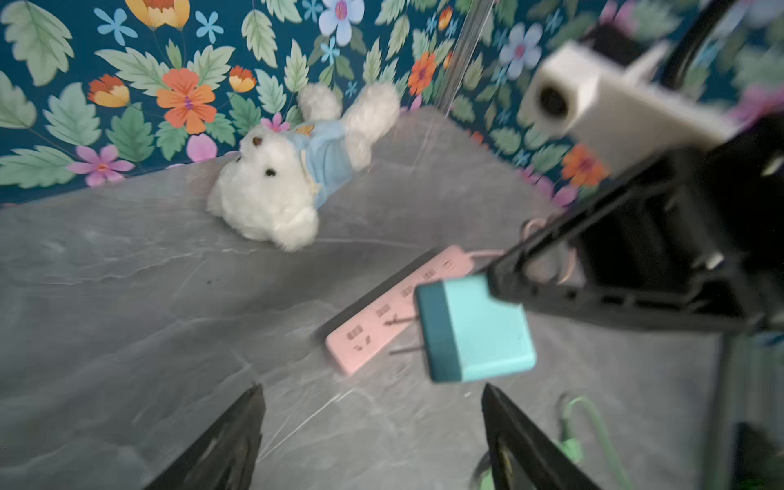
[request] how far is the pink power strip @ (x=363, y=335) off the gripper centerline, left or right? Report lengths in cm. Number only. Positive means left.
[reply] +1.8
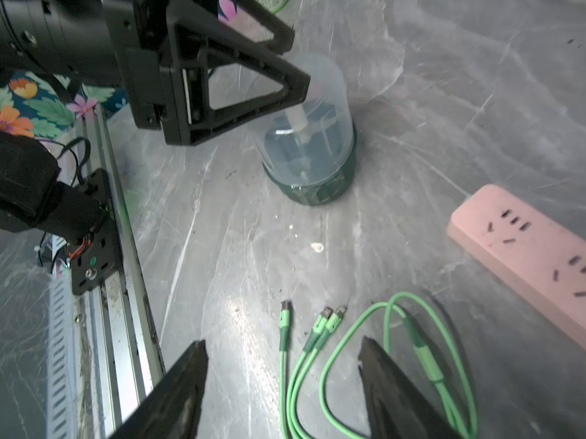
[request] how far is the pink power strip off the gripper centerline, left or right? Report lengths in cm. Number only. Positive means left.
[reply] -17.6
